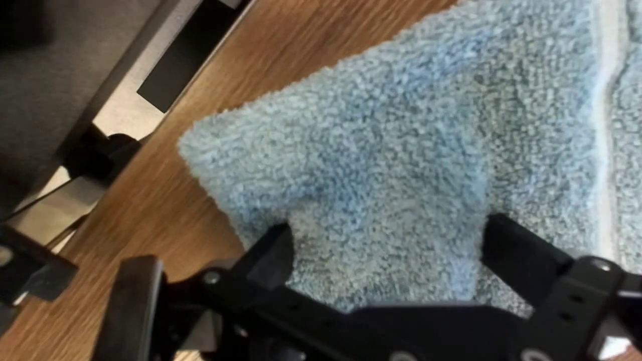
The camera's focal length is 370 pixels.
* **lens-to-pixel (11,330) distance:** 158 mm
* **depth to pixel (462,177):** 134 mm
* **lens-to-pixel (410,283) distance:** 146 mm
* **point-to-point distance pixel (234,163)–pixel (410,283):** 83 mm
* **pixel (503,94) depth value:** 127 mm
